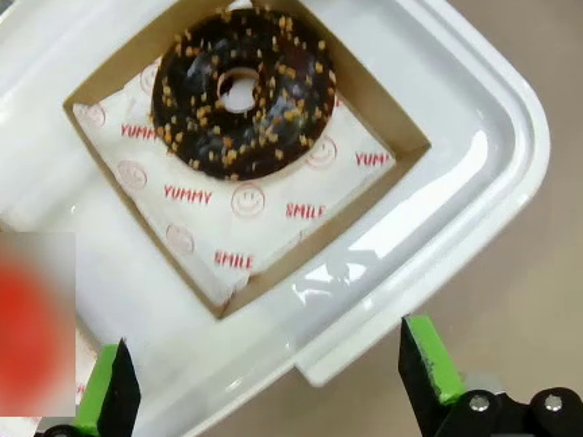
- what depth is pixel (382, 430) at
(Unit: inches) No need to be exact.
- It's roughly 10 in from the lens.
- Say the depth of pixel (263, 153). (Unit: inches) No need to be exact.
- I'd estimate 9 in.
- From where this photo was taken, how far away is pixel (92, 112)? (Unit: inches) No need to be exact.
- It's 10 in away.
- Find the depth of pixel (520, 100). (Unit: inches) No need to be exact.
- That's 9 in.
- What is the distance between the camera and pixel (56, 281)? (Unit: inches) No need to be exact.
- Around 10 in.
- please estimate depth for pixel (505, 157)
(Unit: inches) No need to be exact.
- I'd say 9 in.
- Find the depth of pixel (230, 6). (Unit: inches) No need to be exact.
- Looks like 10 in.
- Work out how far pixel (230, 6) is from pixel (263, 153). (Unit: inches) No need to be exact.
- Straight line: 4 in.
